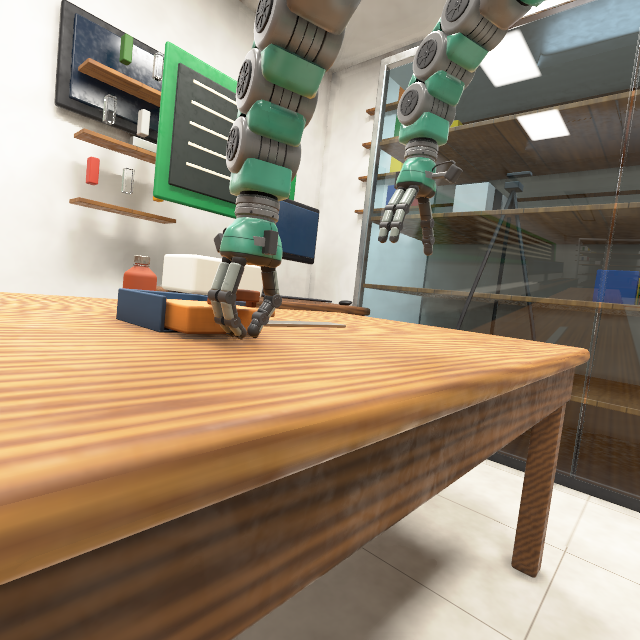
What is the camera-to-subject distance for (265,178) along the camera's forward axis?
0.510 m

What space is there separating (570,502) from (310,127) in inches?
170.50

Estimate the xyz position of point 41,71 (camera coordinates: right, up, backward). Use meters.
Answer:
(-1.892, 1.688, -2.678)

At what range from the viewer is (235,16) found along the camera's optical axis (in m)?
3.704

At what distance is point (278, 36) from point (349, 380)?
388 mm

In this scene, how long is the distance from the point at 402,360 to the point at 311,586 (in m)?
0.953

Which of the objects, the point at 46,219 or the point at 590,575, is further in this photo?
the point at 46,219

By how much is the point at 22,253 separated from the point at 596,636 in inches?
138.90

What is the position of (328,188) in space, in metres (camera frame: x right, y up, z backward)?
(0.102, 1.583, -4.748)

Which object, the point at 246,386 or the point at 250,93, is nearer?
the point at 246,386

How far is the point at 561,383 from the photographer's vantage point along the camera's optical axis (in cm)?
115.2

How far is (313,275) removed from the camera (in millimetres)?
4875

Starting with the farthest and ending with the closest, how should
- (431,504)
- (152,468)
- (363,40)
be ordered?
1. (363,40)
2. (431,504)
3. (152,468)

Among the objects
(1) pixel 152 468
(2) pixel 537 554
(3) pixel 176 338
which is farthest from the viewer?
(2) pixel 537 554

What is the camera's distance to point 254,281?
205.5 centimetres

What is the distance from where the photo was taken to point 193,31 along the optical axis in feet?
11.232

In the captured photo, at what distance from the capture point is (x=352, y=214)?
4.501 meters

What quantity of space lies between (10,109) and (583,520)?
400.2 cm

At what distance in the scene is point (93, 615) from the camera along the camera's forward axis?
0.684 ft

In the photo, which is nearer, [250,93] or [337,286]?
[250,93]

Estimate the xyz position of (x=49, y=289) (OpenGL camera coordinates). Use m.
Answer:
(-1.969, 0.222, -2.871)

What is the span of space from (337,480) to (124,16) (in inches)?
154.36

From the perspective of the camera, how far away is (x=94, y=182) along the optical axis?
8.972 ft
